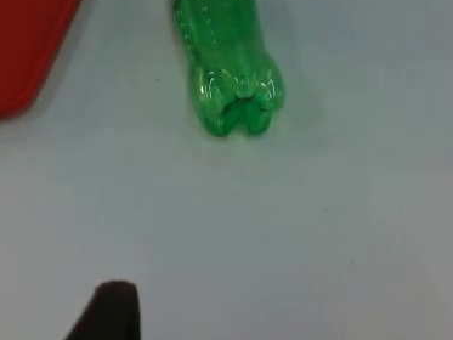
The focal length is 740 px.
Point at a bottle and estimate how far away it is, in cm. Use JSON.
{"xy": [236, 83], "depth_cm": 46.5}
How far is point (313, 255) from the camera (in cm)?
43.6
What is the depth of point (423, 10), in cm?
56.9
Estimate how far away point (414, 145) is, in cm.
48.6
